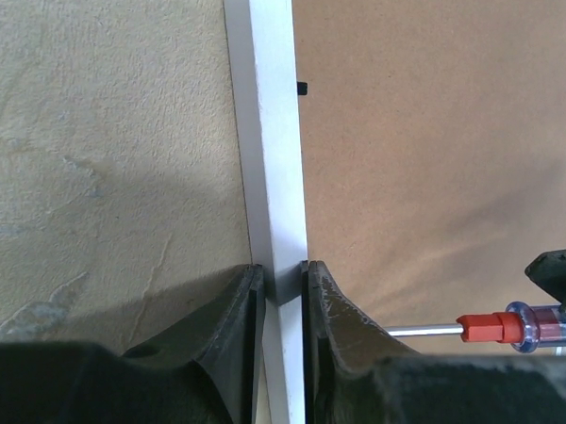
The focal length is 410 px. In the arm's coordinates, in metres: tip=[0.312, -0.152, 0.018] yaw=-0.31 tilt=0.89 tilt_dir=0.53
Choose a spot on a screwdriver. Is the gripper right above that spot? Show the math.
Screwdriver: at (531, 327)
Where the gripper would land: (283, 269)
Gap right in the image: about 0.075 m
Gap up in the image: about -0.023 m
Image right, in the arm's axes = (cos(yaw), sin(yaw)) = (cos(-0.31), sin(-0.31)) = (0.952, -0.305)
Image up, in the arm's axes = (-sin(yaw), cos(yaw)) = (0.305, 0.952)
Move = gap right * image right + gap up * image up = 0.075 * (0.952, -0.305) + (-0.023) * (0.305, 0.952) = (0.064, -0.045) m
New position = tip + move = (0.312, -0.152) + (0.064, -0.045) = (0.376, -0.197) m
Length of the move = sqrt(0.064^2 + (-0.045)^2) = 0.078 m
Lined up (within 0.02 m)? 0.078 >= 0.02, so no
